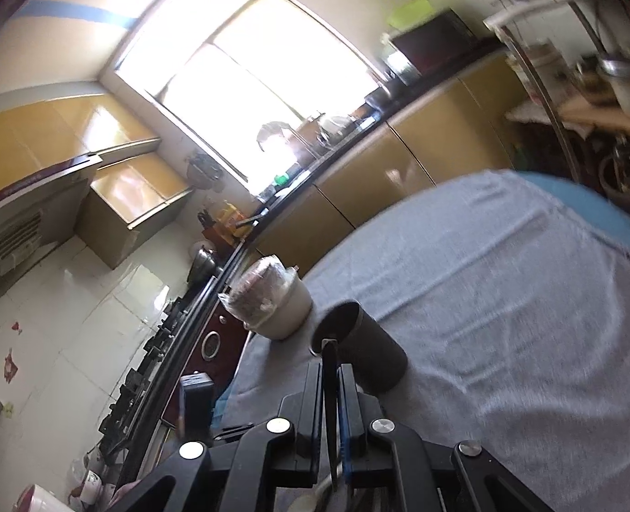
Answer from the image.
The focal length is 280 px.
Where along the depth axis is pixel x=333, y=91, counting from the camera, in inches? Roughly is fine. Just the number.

62

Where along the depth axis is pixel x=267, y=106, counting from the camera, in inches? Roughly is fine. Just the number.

65

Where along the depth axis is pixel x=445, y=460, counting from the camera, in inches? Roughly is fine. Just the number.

2

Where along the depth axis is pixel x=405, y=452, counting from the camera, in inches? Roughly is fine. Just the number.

2

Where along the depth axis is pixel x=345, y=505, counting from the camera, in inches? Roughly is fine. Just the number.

8

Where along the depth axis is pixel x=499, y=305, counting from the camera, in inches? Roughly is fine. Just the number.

11

